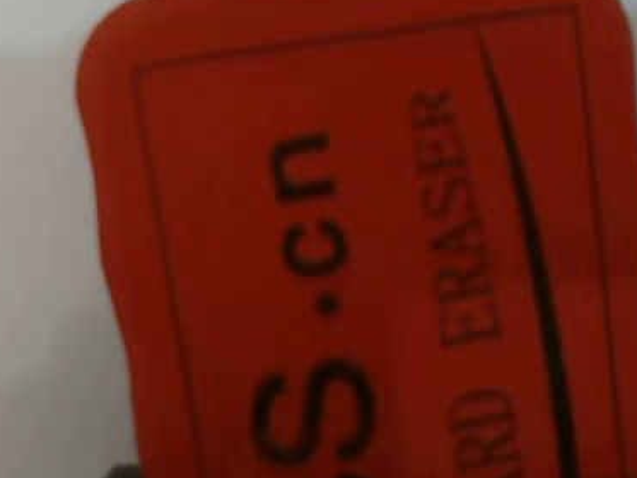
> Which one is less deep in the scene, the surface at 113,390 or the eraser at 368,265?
The eraser at 368,265 is closer.
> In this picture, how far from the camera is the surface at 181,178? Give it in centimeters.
Estimated at 10.3cm.
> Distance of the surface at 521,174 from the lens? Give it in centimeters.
10.5cm from the camera.
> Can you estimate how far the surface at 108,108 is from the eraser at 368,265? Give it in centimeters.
approx 3.0cm
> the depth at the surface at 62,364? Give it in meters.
Approximately 0.134m.
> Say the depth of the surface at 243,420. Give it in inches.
The surface at 243,420 sits about 4.1in away.
